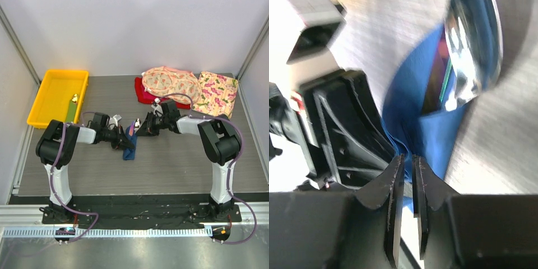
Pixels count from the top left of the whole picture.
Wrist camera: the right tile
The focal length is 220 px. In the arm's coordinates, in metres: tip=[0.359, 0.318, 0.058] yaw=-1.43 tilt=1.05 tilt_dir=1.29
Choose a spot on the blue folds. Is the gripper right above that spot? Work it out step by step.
Blue folds: at (426, 134)
Going straight down, the gripper lands at: (454, 143)
Offset right in the image ~ -0.027 m
Offset up in the image ~ -0.002 m
Image right, in the arm's axes = (cos(yaw), sin(yaw)) = (cos(-1.43), sin(-1.43)) = (0.140, -0.990)
Image up, in the arm's axes = (-sin(yaw), cos(yaw)) = (0.990, 0.140)
Move = offset right * image right + offset up * image up = -0.027 * (0.140, -0.990) + (-0.002) * (0.990, 0.140) = (-0.006, 0.026) m
Goal = tip + move = (0.359, 0.318) + (-0.006, 0.026) = (0.353, 0.344) m
Length of the move = sqrt((-0.006)**2 + 0.026**2) = 0.027 m
Lined up (within 0.02 m)? 0.027 >= 0.02, so no
